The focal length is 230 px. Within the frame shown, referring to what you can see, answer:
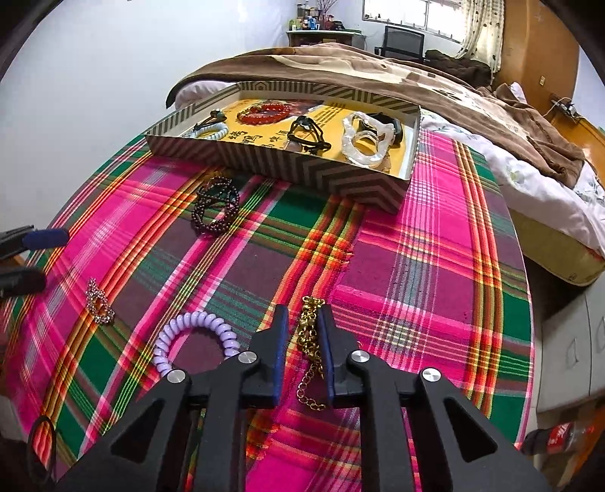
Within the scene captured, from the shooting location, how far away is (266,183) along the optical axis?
20.1 cm

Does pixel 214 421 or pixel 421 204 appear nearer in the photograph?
pixel 214 421

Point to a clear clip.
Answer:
(364, 142)

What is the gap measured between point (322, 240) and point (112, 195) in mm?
265

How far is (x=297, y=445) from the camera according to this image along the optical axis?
87 mm

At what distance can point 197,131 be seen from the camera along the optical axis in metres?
0.27

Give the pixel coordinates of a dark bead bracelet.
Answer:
(200,216)

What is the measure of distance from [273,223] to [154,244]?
102 millimetres

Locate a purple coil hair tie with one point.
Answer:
(204, 320)

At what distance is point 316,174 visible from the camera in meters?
0.18

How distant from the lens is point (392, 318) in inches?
4.99

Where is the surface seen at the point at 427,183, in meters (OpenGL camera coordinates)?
(0.127, 0.070, -0.201)

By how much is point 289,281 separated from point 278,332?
0.05 meters

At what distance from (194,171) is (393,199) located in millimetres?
201

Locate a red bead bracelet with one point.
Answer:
[264,112]

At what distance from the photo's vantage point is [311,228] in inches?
6.65

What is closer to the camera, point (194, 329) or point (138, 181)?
point (194, 329)

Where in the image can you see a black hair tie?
(41,443)

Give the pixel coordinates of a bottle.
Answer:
(559, 435)

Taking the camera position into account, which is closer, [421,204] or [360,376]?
[360,376]

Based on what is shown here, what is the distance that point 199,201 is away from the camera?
187 millimetres

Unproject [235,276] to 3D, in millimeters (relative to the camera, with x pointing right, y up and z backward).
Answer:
(-42, -14, -147)

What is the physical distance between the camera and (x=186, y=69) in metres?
1.06
